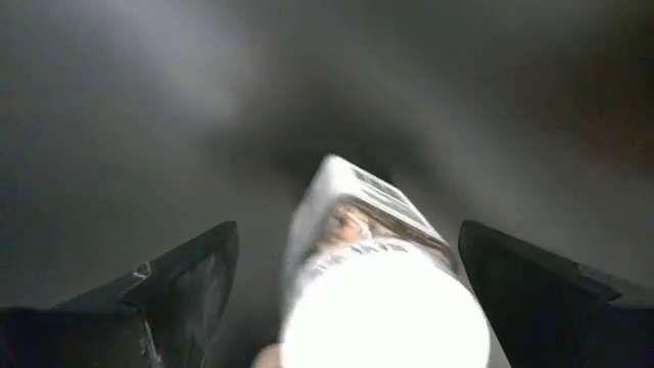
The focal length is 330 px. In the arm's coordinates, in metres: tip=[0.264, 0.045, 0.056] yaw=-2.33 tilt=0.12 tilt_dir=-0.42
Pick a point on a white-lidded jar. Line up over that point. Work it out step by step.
White-lidded jar: at (378, 276)
Spot straight below the gripper: (357, 238)
Gap right in the image ≈ 0.002 m
Gap up in the image ≈ 0.008 m, after correcting for the viewing angle (in raw pixels, the point is below the landing spot)
Image right, in the arm's axes = (cos(yaw), sin(yaw)) = (cos(-2.33), sin(-2.33)) = (-0.688, -0.725)
Image up, in the arm's axes = (-sin(yaw), cos(yaw)) = (0.725, -0.688)
Move = gap right × image right + gap up × image up = 0.002 × (-0.688, -0.725) + 0.008 × (0.725, -0.688) = (0.004, -0.007) m
Target = tip + move = (0.264, 0.045) + (0.004, -0.007) = (0.268, 0.038) m
Distance to move = √(0.004² + (-0.007)²) = 0.008 m
Lined up to begin with (within 0.02 m)? 0.008 < 0.02, so yes
